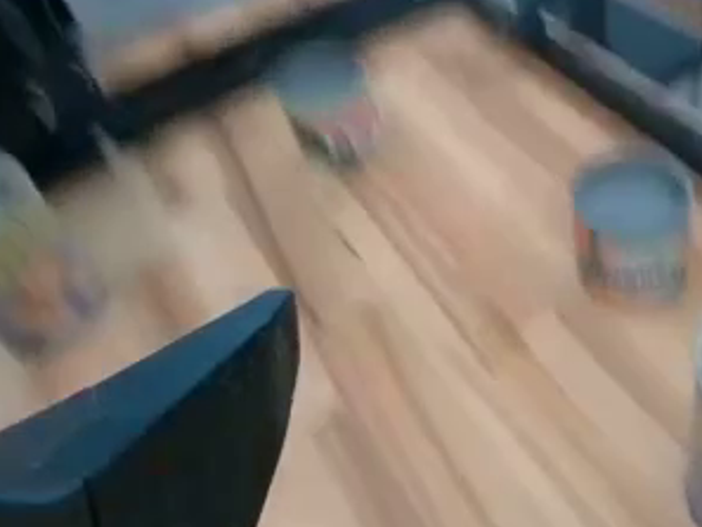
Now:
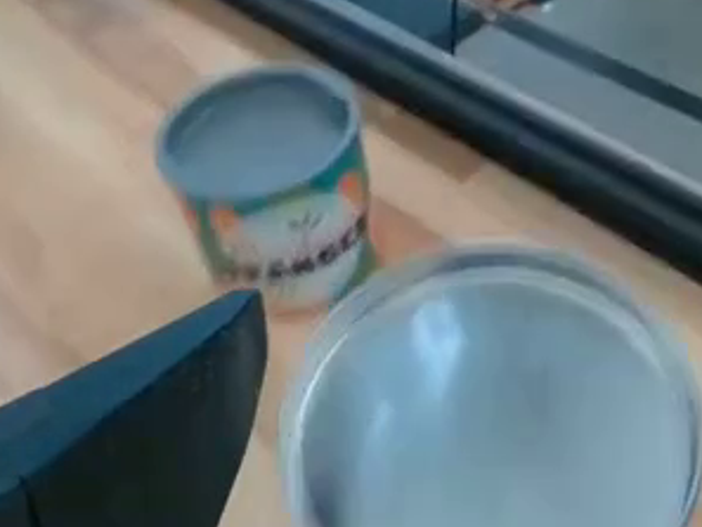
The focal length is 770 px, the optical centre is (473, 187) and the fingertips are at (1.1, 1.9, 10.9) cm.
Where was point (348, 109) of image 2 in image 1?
[685, 187]
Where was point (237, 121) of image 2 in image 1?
[614, 186]
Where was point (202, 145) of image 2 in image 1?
[595, 198]
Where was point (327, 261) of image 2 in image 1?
[659, 278]
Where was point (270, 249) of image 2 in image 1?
[629, 267]
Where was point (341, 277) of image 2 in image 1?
[664, 290]
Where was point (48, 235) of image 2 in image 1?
[472, 238]
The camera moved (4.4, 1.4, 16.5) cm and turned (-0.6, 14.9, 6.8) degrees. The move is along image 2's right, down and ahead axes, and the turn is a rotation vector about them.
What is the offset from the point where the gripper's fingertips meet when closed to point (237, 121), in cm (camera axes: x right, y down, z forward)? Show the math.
In image 1: (614, 186)
Lens distortion: small
With the camera's turn undone = (614, 186) rotated by (0.6, -14.9, -6.8) degrees = (411, 173)
Parallax in x = 411 - 237 = 174 px
Pixels from centre = 411 - 473 = -62 px
Depth = (focal length * move right - pixels from centre * move ahead) / parallax = (770 * 4.4 - (-62) * 16.5) / 174 = (3388 - (-1023)) / 174 = 4411 / 174 = 25.4 cm
Right of the camera = (x - centre x) * depth / focal length = (237 - 473) * 25.4 / 770 = -7.8 cm
Down from the camera = (y - centre y) * depth / focal length = (121 - 187) * 25.4 / 770 = -2.2 cm
Offset = (right, down, depth) - fingertips = (-7.8, -2.2, 25.4) - (1.1, 1.9, 10.9) = (-8.9, -4.1, 14.5) cm
Between the fingers? no
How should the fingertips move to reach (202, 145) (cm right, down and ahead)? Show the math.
In image 1: (595, 198)
Lens distortion: small
With the camera's turn undone = (595, 198) rotated by (0.6, -14.9, -6.8) degrees = (394, 187)
Parallax in x = 394 - 202 = 192 px
Pixels from centre = 394 - 473 = -79 px
Depth = (focal length * move right - pixels from centre * move ahead) / parallax = (770 * 4.4 - (-79) * 16.5) / 192 = (3388 - (-1303.5)) / 192 = 4691.5 / 192 = 24.4 cm
Right of the camera = (x - centre x) * depth / focal length = (202 - 473) * 24.4 / 770 = -8.6 cm
Down from the camera = (y - centre y) * depth / focal length = (145 - 187) * 24.4 / 770 = -1.3 cm
Offset = (right, down, depth) - fingertips = (-8.6, -1.3, 24.4) - (1.1, 1.9, 10.9) = (-9.7, -3.2, 13.5) cm
Between the fingers? no
